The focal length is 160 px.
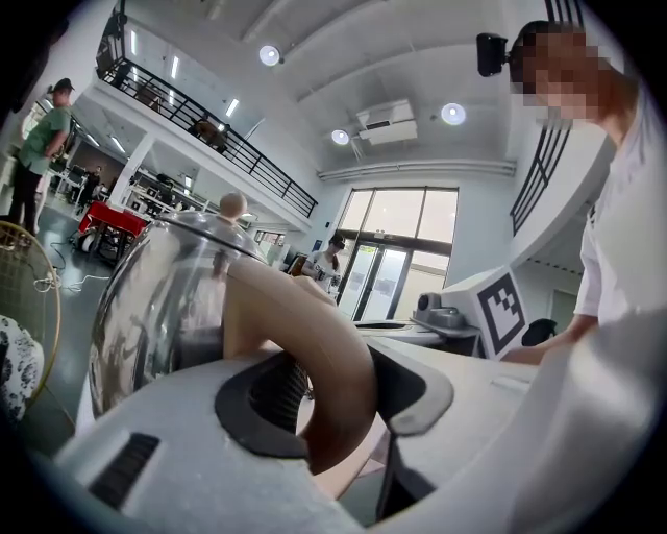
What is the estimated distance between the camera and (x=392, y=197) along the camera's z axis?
466.2 cm

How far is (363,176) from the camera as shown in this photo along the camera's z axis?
509.0 centimetres

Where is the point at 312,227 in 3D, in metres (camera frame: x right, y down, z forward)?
(-0.832, -1.383, 5.795)

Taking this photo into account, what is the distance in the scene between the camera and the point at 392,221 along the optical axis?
14.532ft

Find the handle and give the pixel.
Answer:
(319, 335)

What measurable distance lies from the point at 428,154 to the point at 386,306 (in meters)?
4.640

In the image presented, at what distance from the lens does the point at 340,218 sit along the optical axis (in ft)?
17.648

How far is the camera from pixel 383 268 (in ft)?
13.870

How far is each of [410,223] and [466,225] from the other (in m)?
1.484

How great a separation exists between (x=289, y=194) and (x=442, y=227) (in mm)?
4885

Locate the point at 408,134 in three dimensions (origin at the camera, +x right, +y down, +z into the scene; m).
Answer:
(1.957, -3.475, 3.247)

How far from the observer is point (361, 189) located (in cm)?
541.6

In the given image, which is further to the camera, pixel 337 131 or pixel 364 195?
pixel 364 195

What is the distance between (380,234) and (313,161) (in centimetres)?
383.2

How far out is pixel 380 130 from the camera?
344.9cm

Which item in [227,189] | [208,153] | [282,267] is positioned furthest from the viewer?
[282,267]

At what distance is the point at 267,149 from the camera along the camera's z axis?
13.433ft

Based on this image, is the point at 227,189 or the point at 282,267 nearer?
the point at 227,189
